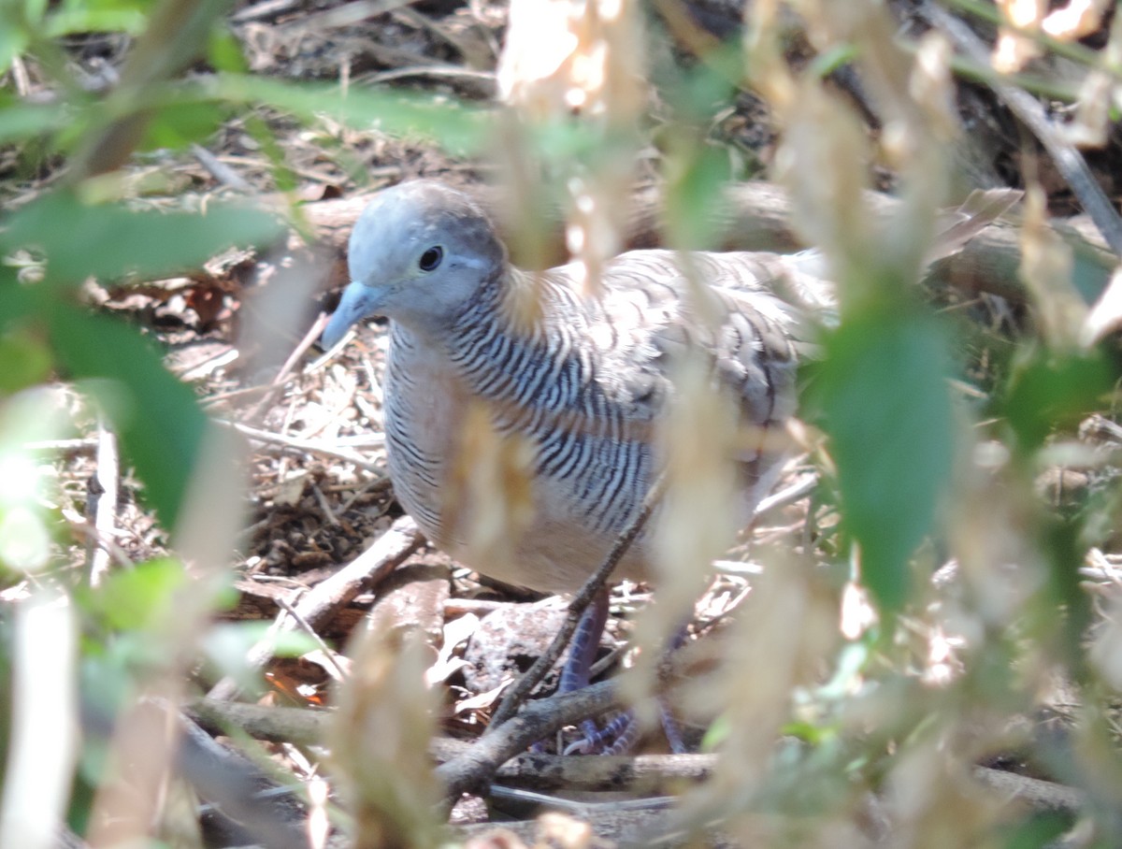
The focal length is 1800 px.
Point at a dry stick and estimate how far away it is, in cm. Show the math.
Position in the image: (576, 609)
Edge pixels: (490, 732), (663, 474)
Apparent size = √((663 − 490)² + (732 − 474)²) = 311 px
Physical size ≈ 5.3 cm
Depth = focal length × physical size / apparent size = 1800 × 5.3 / 311 = 30.7 cm
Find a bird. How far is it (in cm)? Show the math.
Position in the image: (559, 372)
Edge pixels: (321, 337), (792, 409)
Apparent size = √((792 − 321)² + (409 − 337)²) = 476 px
Physical size ≈ 9.8 cm
Depth = focal length × physical size / apparent size = 1800 × 9.8 / 476 = 37.1 cm
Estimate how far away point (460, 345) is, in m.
0.367
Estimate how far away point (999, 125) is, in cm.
51.7
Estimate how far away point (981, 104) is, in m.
0.519
